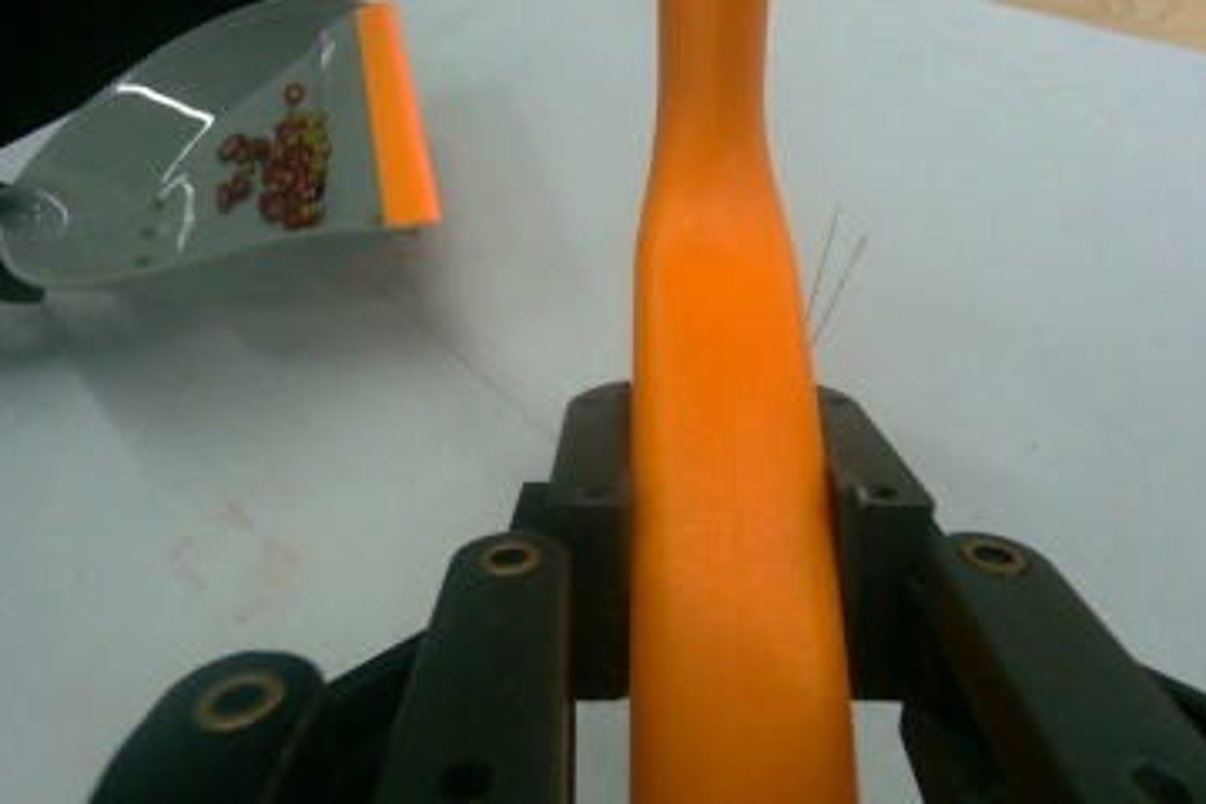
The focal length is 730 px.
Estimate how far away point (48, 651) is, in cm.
22.7
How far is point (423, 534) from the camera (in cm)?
22.9
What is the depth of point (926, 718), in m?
0.072
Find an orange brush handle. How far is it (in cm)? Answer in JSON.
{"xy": [738, 685], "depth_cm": 7.2}
